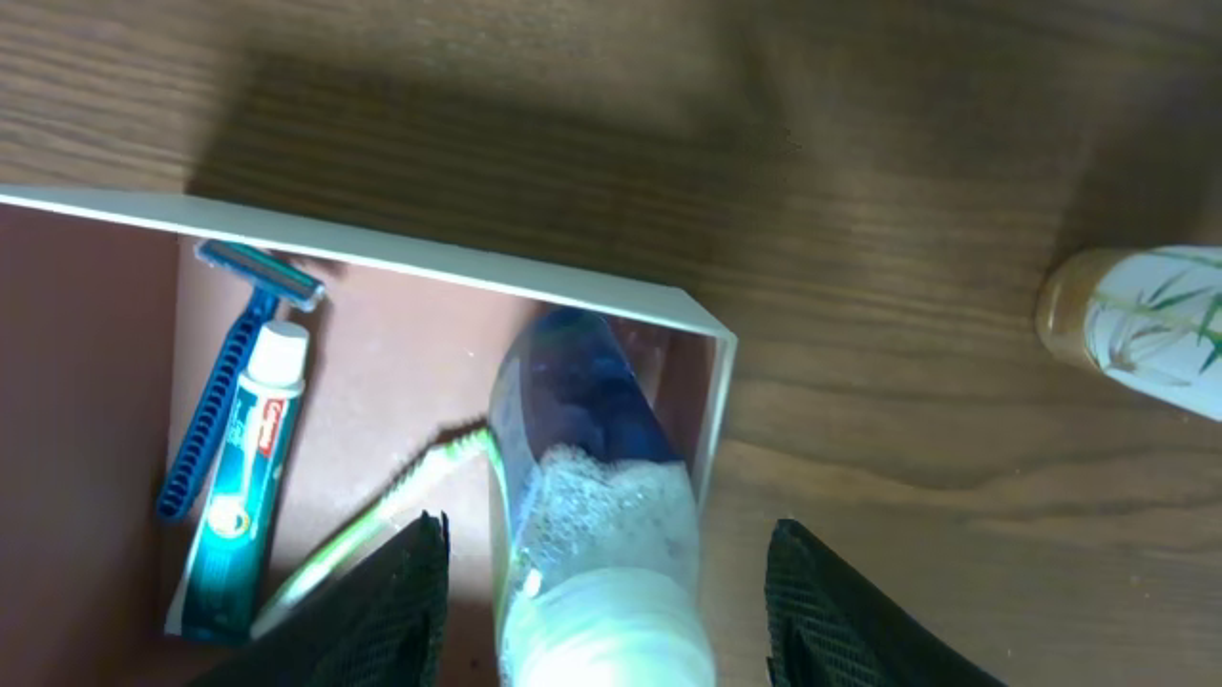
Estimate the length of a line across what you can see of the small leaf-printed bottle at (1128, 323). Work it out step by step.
Real size ≈ 4.6 cm
Edge pixels: (1128, 249), (1128, 386)
Size in the image = 386 - 249 = 137 px
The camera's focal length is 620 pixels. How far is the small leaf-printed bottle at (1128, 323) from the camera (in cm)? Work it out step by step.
Depth = focal length * real size / size in the image = 620 * 4.6 / 137 = 20.8 cm
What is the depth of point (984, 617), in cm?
26.3
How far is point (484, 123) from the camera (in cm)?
21.7
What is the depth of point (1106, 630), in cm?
26.6
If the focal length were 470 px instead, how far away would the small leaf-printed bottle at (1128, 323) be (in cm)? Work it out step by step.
Depth = focal length * real size / size in the image = 470 * 4.6 / 137 = 15.8 cm
